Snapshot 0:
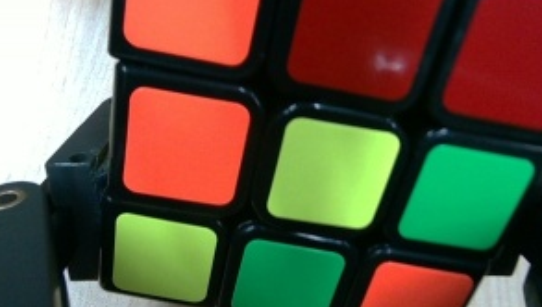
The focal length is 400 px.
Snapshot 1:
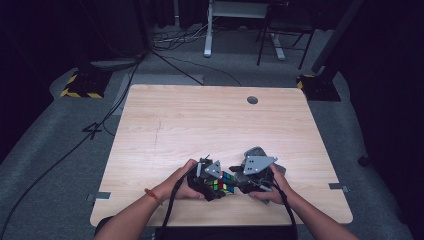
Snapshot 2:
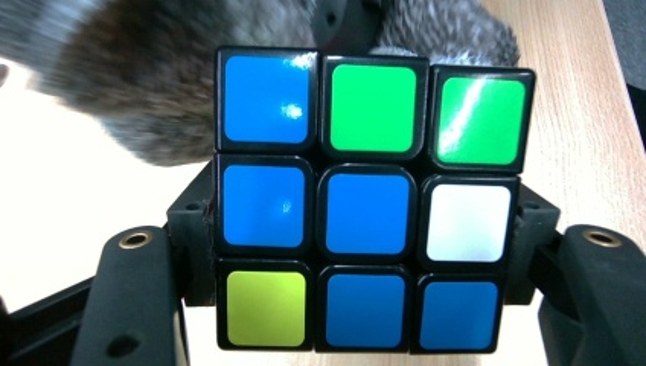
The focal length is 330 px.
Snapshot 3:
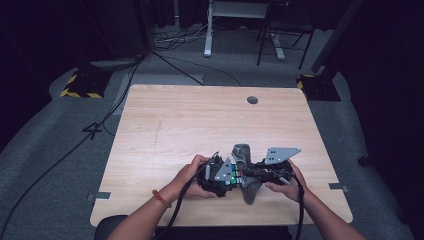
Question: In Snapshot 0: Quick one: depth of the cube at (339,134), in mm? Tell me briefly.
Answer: Looks like 46 mm.

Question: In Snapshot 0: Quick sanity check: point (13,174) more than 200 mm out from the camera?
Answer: no

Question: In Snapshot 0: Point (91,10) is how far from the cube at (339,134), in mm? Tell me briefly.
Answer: About 110 mm apart.

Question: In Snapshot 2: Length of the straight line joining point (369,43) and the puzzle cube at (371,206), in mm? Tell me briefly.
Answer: roughly 53 mm

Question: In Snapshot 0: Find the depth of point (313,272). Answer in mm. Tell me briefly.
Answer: Around 55 mm.

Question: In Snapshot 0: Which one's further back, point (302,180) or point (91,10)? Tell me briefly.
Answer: Looks like point (91,10).

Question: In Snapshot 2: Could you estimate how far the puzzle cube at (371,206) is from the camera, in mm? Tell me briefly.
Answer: It's roughly 67 mm from the lens.

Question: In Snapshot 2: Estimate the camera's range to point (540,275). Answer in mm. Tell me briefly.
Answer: About 69 mm.

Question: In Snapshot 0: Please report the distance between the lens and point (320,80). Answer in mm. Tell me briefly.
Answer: Around 43 mm.

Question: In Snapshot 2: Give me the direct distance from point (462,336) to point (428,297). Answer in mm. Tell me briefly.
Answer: It comes to 12 mm.

